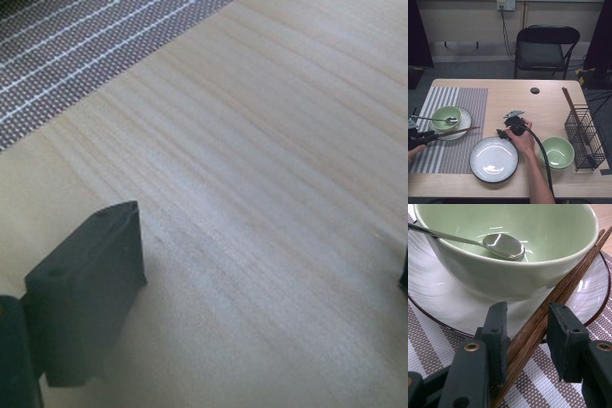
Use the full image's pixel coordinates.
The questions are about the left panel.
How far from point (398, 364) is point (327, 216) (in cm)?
4.4

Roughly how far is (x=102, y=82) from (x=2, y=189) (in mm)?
53

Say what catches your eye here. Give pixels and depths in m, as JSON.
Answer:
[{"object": "striped placemat", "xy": [11, 77], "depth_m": 0.150}]

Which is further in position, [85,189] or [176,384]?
[85,189]

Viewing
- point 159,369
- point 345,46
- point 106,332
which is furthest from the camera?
point 345,46

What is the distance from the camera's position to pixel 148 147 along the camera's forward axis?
128 mm

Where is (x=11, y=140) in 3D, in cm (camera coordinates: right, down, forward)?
(-6.6, -2.2, 13.4)

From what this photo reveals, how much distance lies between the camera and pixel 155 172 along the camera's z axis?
12.3 cm

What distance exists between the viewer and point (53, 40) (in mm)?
160

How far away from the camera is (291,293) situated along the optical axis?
99 mm

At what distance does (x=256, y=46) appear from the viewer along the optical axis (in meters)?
0.149

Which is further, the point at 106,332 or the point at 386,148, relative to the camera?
the point at 386,148

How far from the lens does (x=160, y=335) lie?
0.098 m

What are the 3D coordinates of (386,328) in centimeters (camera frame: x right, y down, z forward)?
(4.8, 3.3, 9.2)

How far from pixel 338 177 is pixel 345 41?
68mm

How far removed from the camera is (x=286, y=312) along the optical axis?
0.097m

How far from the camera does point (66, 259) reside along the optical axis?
0.211ft

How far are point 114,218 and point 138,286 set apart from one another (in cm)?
3.1
